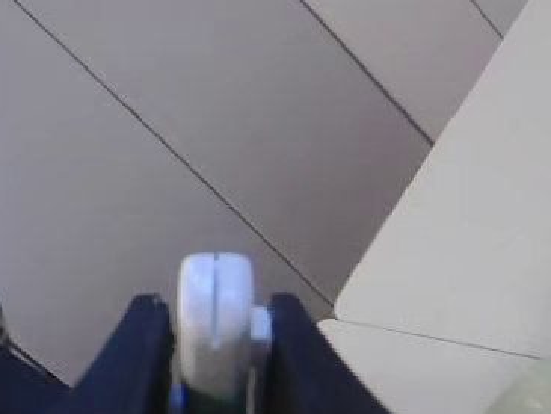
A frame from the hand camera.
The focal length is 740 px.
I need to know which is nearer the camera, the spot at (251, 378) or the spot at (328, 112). The spot at (251, 378).
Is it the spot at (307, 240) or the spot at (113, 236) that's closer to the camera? The spot at (113, 236).
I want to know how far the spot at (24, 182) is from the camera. 113.6 cm.
